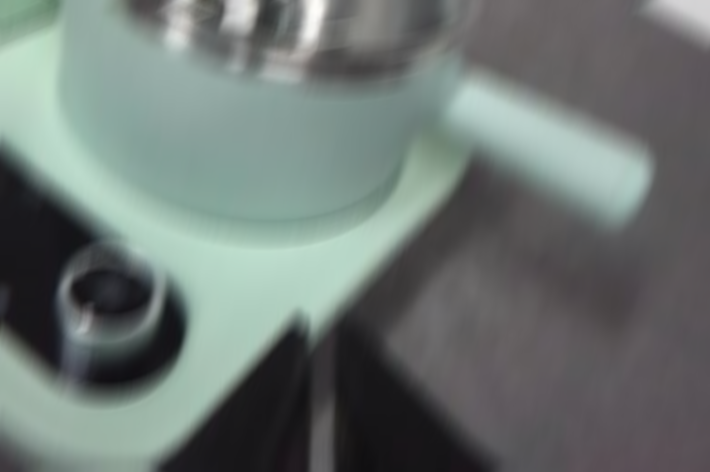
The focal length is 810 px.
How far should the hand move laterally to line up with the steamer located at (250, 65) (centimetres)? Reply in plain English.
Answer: Probably 2.2 cm to the left.
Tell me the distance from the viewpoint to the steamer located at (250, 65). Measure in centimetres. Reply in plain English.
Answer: I'd say 25.5 cm.
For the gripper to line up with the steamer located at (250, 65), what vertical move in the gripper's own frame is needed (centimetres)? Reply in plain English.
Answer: It's 0.5 cm up.
